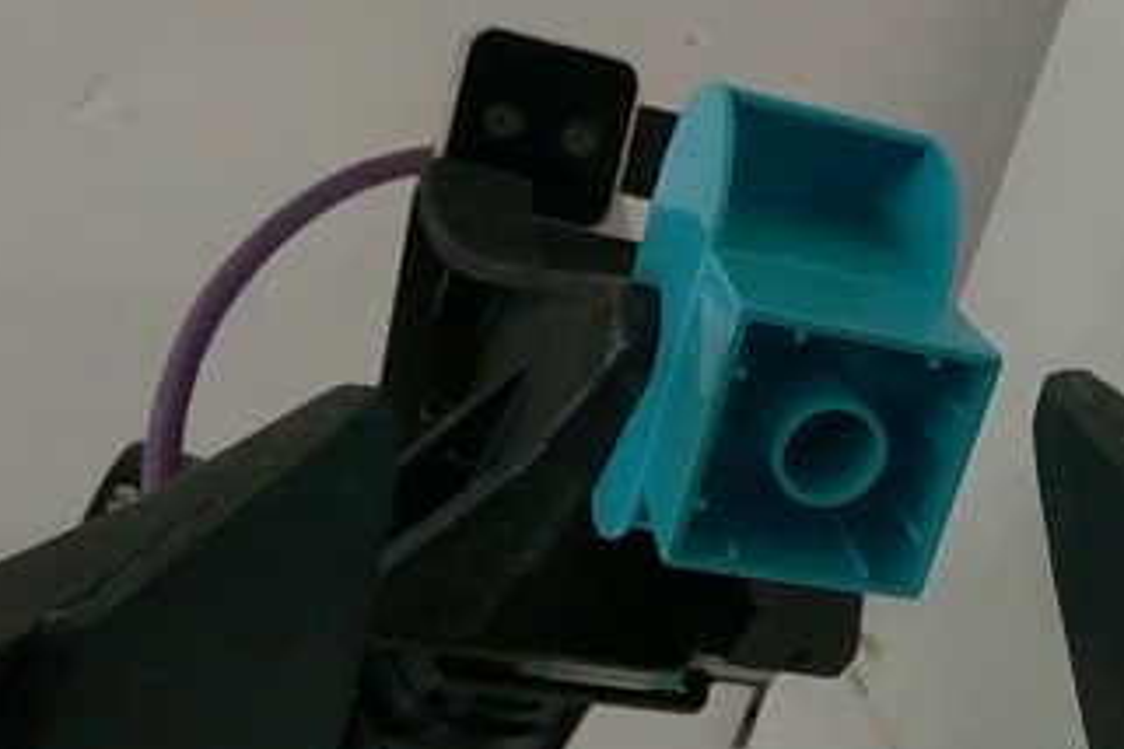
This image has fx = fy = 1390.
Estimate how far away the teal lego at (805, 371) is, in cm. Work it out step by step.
Actual span ≈ 5.9 cm
Endpoints: (757, 579), (863, 122)
Apparent span = √((863 − 757)² + (579 − 122)²) = 469 px
Distance = focal length × actual span / apparent span = 1390 × 5.9 / 469 = 17.5 cm
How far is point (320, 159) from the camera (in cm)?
71.8
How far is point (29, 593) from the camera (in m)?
0.088
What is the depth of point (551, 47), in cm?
32.6
